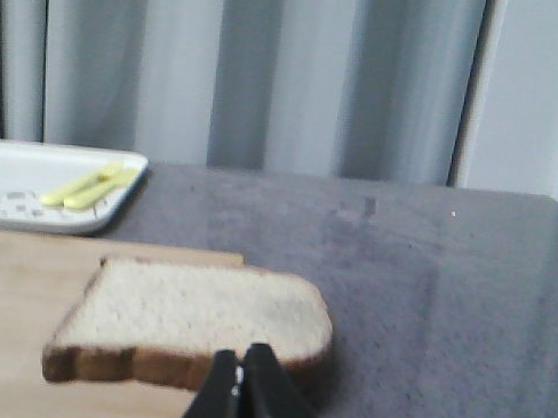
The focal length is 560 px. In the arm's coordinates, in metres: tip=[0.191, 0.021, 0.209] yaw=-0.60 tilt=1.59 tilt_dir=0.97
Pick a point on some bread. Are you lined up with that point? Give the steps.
Bread: pixel (151, 322)
Where the gripper would land if it went straight down: below the image
Offset right in the image ~ -0.045 m
Offset up in the image ~ 0.155 m
Image right, in the arm's axes = (cos(yaw), sin(yaw)) = (cos(-0.60), sin(-0.60)) = (0.825, -0.565)
Image up, in the arm's axes = (-sin(yaw), cos(yaw)) = (0.565, 0.825)
Move = offset right * image right + offset up * image up = -0.045 * (0.825, -0.565) + 0.155 * (0.565, 0.825) = (0.050, 0.153) m
New position = tip + move = (0.191, 0.021) + (0.050, 0.153) = (0.241, 0.174) m
Distance to move = sqrt(0.050**2 + 0.153**2) = 0.161 m
Lined up (within 0.02 m)? 0.161 >= 0.02, so no
